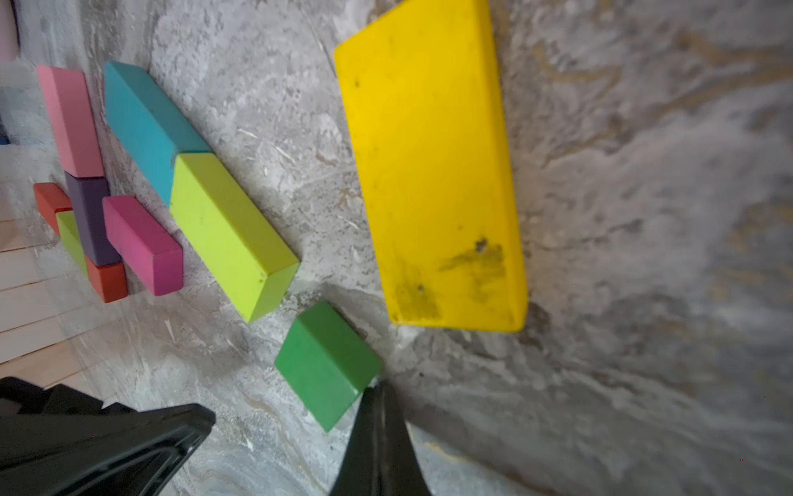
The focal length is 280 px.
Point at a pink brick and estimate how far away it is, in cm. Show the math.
Location: (150, 250)
Endpoints: (105, 198), (181, 287)
Span in pixels = √((181 − 105)² + (287 − 198)²) = 117 px
Actual span ≈ 6.7 cm
Depth = focal length × actual span / span in pixels = 280 × 6.7 / 117 = 16.0 cm
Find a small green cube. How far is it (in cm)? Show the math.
Location: (328, 366)
Endpoints: (290, 327), (356, 398)
Span in pixels = √((356 − 290)² + (398 − 327)²) = 97 px
Actual span ≈ 3.0 cm
Depth = focal length × actual span / span in pixels = 280 × 3.0 / 97 = 8.7 cm
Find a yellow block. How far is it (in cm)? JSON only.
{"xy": [416, 69], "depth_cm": 5.3}
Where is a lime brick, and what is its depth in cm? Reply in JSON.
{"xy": [249, 259], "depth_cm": 9.6}
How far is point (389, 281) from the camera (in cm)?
6.8
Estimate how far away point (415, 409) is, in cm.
8.0
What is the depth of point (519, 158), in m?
0.060
